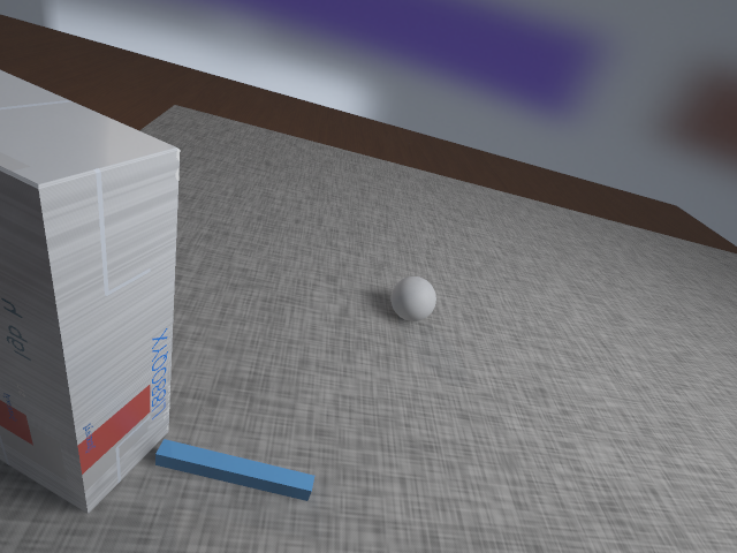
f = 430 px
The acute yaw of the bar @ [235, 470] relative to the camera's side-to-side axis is 5 degrees.
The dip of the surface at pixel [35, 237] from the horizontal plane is 90 degrees.
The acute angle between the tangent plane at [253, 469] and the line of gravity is 90 degrees.
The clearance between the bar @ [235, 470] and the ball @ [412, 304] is 16.5 cm.
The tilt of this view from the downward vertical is 58 degrees.
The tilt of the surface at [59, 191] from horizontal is 90 degrees.
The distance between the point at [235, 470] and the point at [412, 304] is 19.0 cm.
